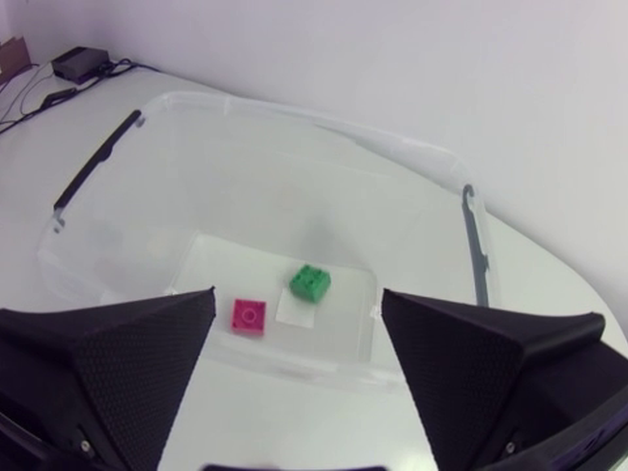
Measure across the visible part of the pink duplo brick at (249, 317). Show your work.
True size ≈ 3.3 cm
Edge pixels: (232, 315), (265, 319)
Size in the image = sqrt((265 - 232)^2 + (319 - 315)^2) = 33 px
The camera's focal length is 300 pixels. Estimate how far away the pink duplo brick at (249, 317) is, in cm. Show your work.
Distance = focal length * true size / size in the image = 300 * 3.3 / 33 = 30.0 cm
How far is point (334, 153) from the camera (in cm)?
24.5
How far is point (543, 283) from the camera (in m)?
0.365
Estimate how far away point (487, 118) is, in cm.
35.7
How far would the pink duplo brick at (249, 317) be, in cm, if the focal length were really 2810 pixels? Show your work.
Distance = focal length * true size / size in the image = 2810 * 3.3 / 33 = 281.0 cm
